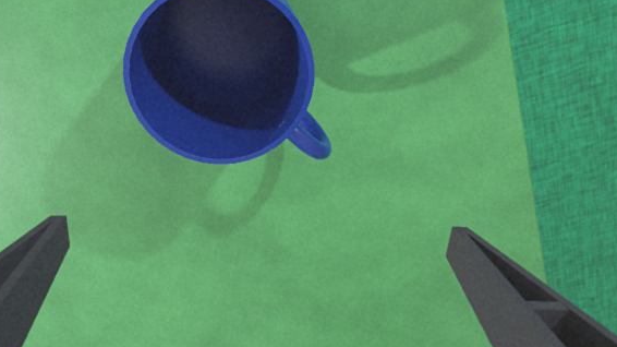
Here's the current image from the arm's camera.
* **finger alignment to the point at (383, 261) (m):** right 0.101 / down 0.174
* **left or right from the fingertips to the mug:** left
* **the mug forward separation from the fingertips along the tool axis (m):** 0.218
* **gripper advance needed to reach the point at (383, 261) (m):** 0.220
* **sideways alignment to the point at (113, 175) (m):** left 0.097
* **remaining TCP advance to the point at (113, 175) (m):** 0.222
